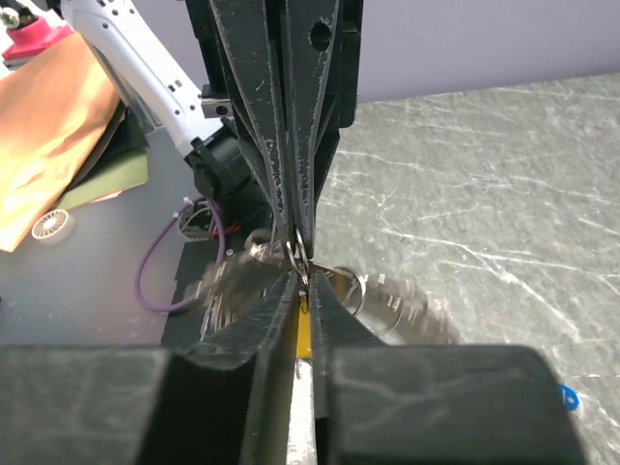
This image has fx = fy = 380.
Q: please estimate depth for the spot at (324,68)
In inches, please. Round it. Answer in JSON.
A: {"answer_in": 5}
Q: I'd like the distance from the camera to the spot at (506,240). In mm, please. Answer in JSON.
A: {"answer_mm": 474}
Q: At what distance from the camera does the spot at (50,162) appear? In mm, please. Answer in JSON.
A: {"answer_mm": 690}
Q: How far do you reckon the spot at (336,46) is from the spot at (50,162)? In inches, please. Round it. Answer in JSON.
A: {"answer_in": 29}
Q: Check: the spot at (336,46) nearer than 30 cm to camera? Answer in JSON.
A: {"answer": true}
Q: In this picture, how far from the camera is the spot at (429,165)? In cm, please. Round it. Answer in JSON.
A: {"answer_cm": 58}
